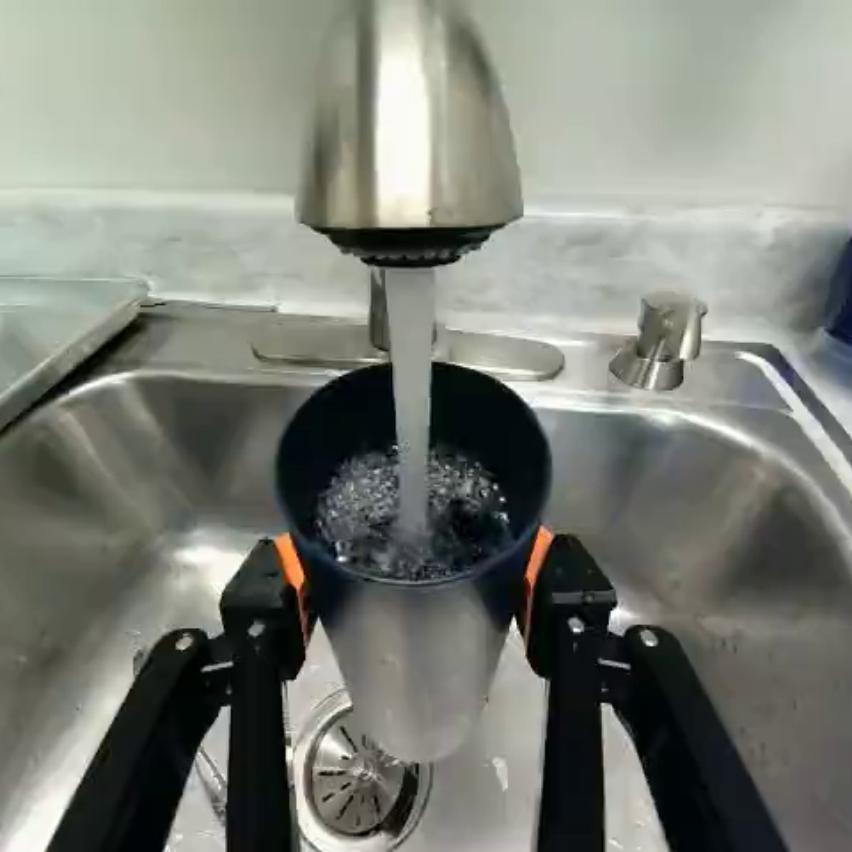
Q: In the robot's view, is the soap knob narrower than 0.7 in?
Options: Yes | No
A: No
Q: In screen terms, is the drain up or down from the faucet?
Options: down | up
A: down
Q: With respect to the camera, is the soap knob moved farther or closer when it's brought to the faucet?
Options: farther | closer
A: closer
Q: In the wrist camera image, does the soap knob need to be moved right or left to be at the drain?
Options: left | right
A: left
